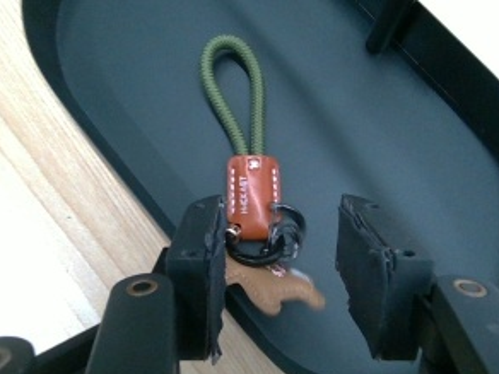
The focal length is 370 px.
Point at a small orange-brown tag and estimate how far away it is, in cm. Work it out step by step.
Position in the image: (255, 178)
Edge pixels: (254, 156), (254, 239)
Span in pixels = 239 − 156 = 83 px
Actual span ≈ 4.0 cm
Distance from the camera = focal length × actual span / span in pixels = 370 × 4.0 / 83 = 17.8 cm
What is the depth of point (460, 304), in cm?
6.3
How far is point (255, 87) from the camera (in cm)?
19.1
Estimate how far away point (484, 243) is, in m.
0.179
